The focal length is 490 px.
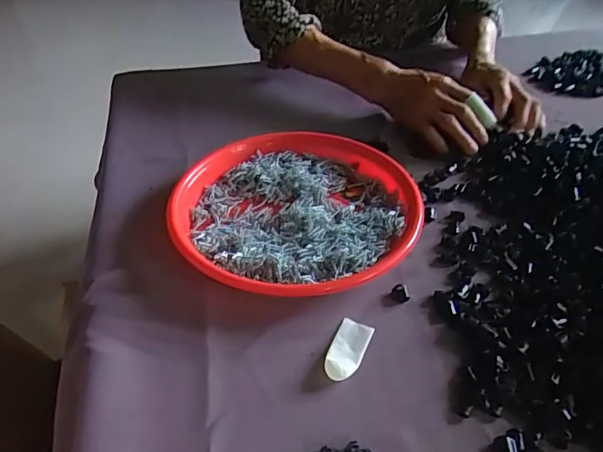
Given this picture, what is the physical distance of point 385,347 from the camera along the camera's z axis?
385 millimetres

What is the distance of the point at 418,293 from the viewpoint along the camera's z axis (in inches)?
16.56

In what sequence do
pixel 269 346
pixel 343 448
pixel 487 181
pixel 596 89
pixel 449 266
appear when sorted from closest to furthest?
pixel 343 448, pixel 269 346, pixel 449 266, pixel 487 181, pixel 596 89

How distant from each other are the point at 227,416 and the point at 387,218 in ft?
0.741

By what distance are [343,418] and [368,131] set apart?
1.253ft

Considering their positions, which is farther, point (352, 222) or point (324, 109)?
point (324, 109)

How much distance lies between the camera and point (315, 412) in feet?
1.134

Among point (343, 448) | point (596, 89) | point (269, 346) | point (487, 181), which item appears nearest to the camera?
point (343, 448)

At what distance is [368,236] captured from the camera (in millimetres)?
453

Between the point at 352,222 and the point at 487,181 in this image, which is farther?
the point at 487,181

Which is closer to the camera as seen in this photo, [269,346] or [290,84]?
[269,346]

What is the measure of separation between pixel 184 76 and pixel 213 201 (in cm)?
33.3

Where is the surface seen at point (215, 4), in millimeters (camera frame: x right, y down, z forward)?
(-425, -1098, 2451)

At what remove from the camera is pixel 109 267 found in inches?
17.46

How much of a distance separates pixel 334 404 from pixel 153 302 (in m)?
0.175

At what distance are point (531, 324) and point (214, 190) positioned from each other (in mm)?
325

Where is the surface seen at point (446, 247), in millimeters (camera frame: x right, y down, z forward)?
(135, 20, 460)

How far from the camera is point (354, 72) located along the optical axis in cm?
64.9

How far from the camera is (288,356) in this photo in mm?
381

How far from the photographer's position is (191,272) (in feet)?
1.444

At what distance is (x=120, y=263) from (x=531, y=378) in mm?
348

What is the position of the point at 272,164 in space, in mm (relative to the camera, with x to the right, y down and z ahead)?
(-32, -67, 542)

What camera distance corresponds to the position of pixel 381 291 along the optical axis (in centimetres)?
42.3
